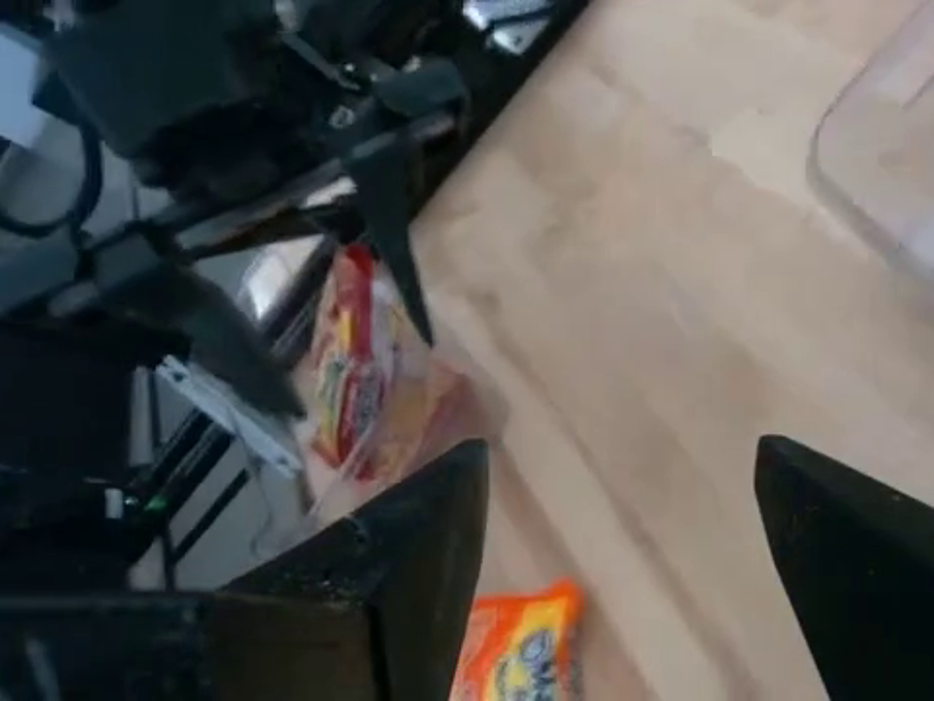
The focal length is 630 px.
Q1. The packet near column 514, row 664 — depth?
Options: 68.3 centimetres | 33.7 centimetres
A1. 33.7 centimetres

Q2. What lateral correction lines the TCP up with the packet near column 514, row 664?
Options: left 3.5 centimetres | right 3.5 centimetres
A2. left 3.5 centimetres

Q3. Vertical offset of the packet near column 514, row 664 w.r.t. gripper axis, gripper frame.
Options: up 21.9 centimetres | down 21.9 centimetres
A3. down 21.9 centimetres

